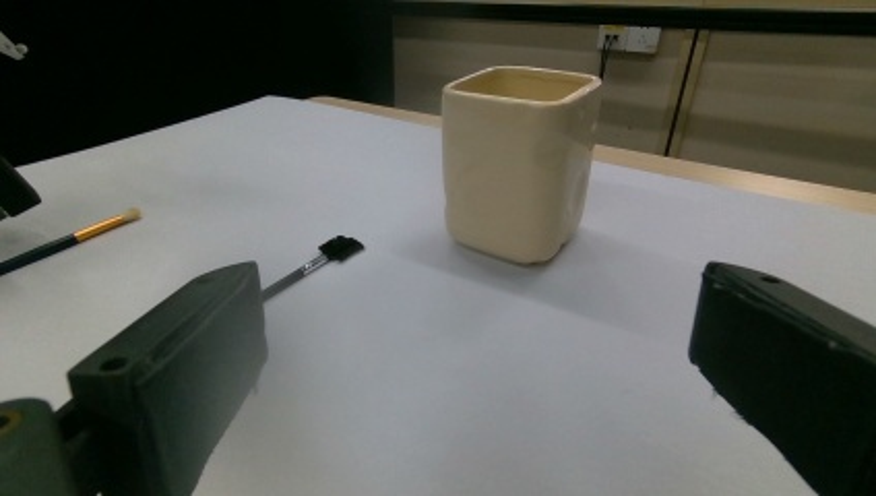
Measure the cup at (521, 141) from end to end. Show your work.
Real size ≈ 13.8 cm
Opposite edges: (521, 67), (521, 263)
Size in the image = 263 - 67 = 196 px
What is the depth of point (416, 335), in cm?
25.1
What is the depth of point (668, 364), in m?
0.227
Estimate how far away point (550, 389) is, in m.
0.216
